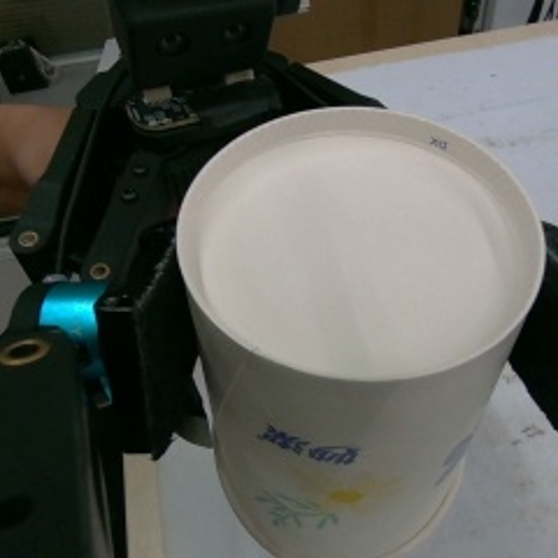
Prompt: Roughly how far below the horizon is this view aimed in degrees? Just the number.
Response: 43

